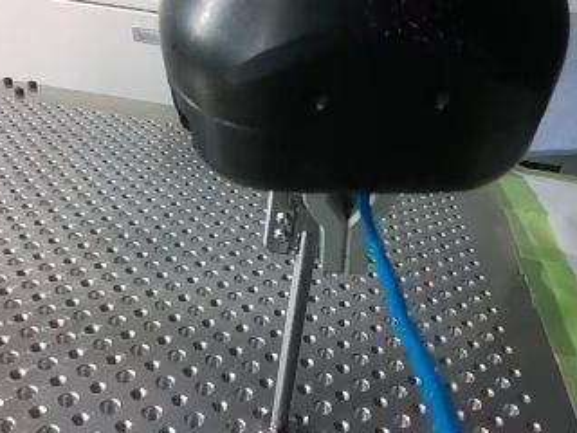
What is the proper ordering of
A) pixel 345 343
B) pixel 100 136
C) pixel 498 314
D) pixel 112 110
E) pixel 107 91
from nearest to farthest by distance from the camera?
pixel 345 343, pixel 498 314, pixel 100 136, pixel 112 110, pixel 107 91

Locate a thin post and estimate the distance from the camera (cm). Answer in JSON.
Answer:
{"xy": [291, 316], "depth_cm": 22.0}

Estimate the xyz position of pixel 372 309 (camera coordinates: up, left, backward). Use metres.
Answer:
(-0.061, -0.055, -0.354)

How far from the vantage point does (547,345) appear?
0.339 metres

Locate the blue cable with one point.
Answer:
(397,316)

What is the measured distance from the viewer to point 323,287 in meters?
0.365

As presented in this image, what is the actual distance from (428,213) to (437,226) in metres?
0.022

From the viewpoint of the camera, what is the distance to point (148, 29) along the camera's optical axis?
3.555 feet

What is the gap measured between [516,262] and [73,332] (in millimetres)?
325

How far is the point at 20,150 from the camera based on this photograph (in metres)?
0.502

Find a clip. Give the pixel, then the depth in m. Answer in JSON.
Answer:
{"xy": [280, 221], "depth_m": 0.199}

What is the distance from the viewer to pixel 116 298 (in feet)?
1.087

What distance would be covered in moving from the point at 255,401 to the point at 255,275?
11.2 centimetres

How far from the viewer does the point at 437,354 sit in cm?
31.8

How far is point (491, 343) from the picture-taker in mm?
333

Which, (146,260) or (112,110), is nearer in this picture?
(146,260)

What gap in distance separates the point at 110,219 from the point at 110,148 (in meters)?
0.140

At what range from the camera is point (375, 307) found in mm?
354

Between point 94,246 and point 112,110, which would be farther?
point 112,110

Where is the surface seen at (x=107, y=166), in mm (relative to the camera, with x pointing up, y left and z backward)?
(44, 161, -495)
